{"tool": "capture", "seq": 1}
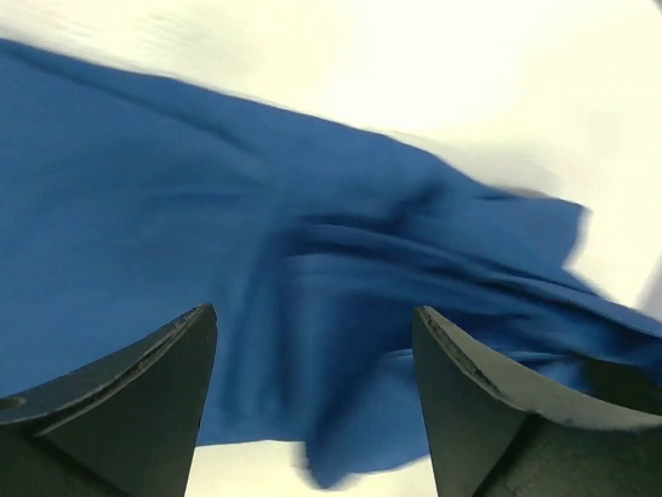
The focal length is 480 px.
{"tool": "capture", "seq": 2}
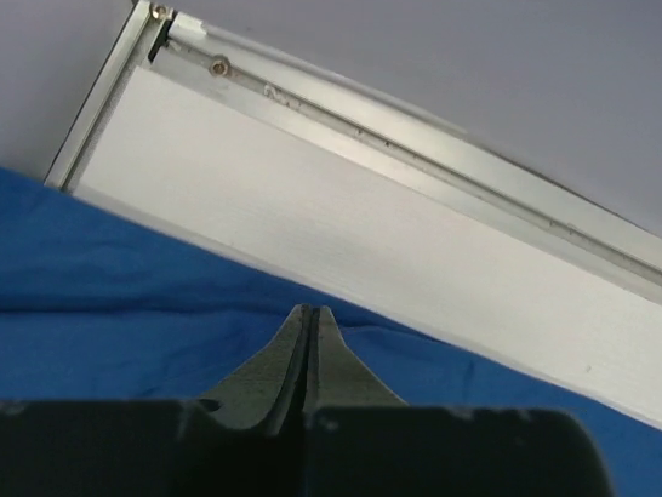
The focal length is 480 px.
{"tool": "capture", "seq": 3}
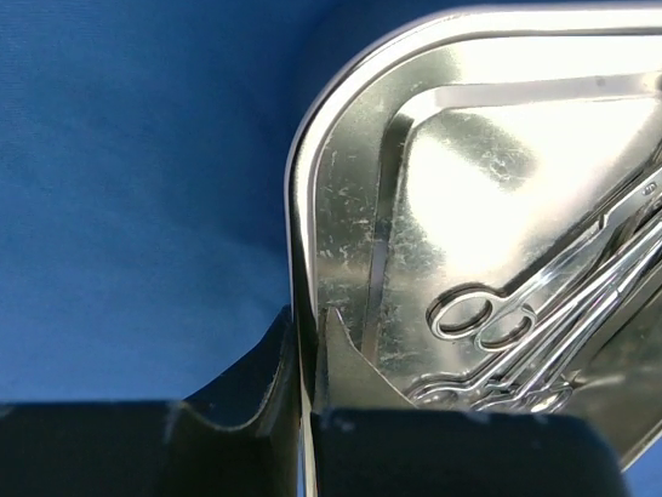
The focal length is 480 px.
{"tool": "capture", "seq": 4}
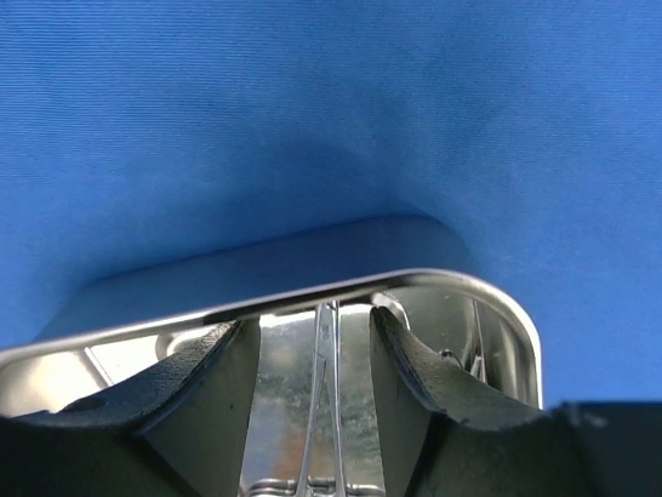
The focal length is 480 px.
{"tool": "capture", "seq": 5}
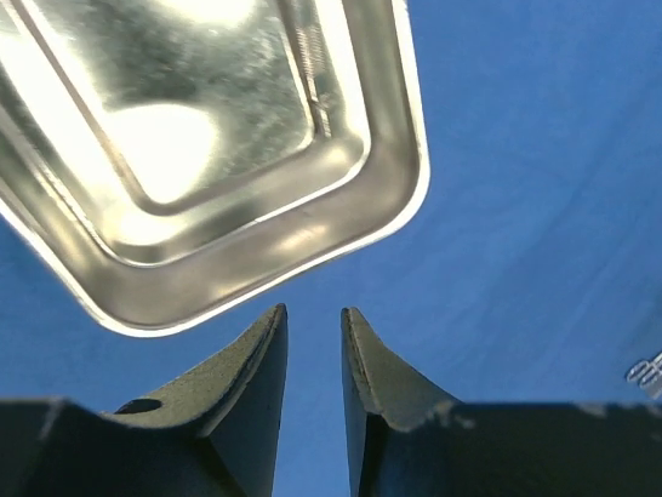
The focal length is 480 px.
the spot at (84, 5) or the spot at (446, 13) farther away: the spot at (446, 13)
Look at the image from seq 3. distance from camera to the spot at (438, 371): 193 millimetres
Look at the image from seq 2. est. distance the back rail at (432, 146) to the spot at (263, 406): 244 millimetres
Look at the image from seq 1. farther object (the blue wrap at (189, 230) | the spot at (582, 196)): the spot at (582, 196)
